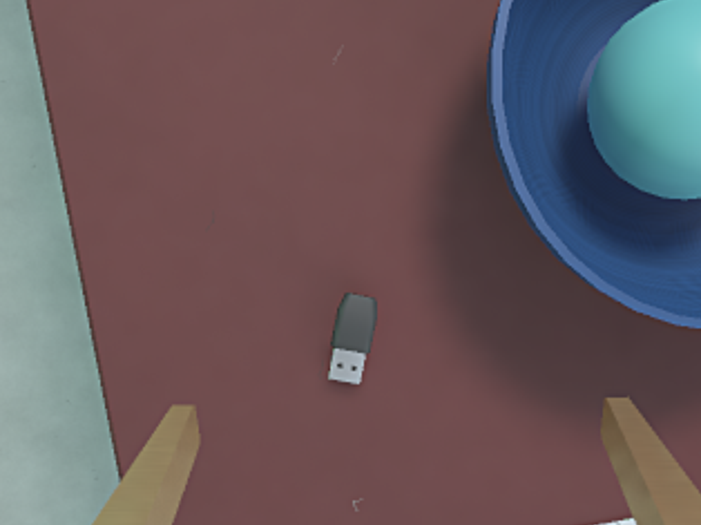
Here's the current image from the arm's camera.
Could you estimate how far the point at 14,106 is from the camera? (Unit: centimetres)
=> Roughly 97 cm from the viewpoint.
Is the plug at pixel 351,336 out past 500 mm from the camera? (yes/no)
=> no
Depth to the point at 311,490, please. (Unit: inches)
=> Approximately 12 in.
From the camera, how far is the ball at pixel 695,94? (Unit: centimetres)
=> Somewhere near 24 cm.
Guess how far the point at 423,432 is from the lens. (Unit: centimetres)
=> Somewhere near 31 cm.
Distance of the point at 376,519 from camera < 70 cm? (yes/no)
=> yes
